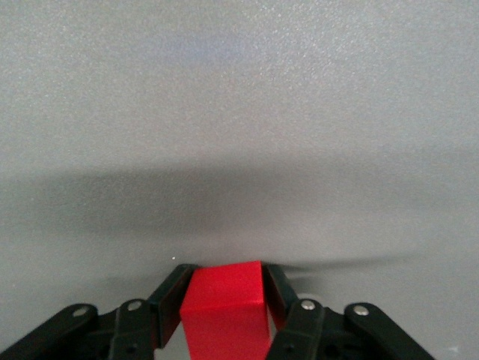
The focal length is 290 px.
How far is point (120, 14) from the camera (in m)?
0.125
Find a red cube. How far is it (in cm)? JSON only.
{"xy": [223, 313], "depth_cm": 12.1}
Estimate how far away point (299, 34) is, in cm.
12.7
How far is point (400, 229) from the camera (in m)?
0.145
